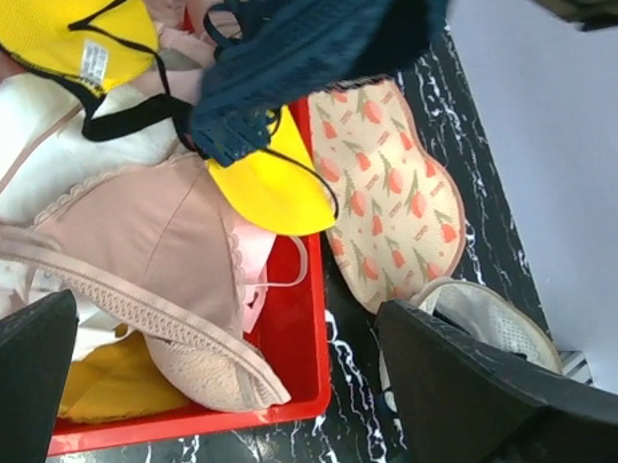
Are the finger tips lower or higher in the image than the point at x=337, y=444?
higher

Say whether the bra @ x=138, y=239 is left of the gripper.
yes

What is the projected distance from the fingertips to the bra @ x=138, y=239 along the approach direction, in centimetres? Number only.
15.1

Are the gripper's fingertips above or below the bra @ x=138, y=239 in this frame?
below

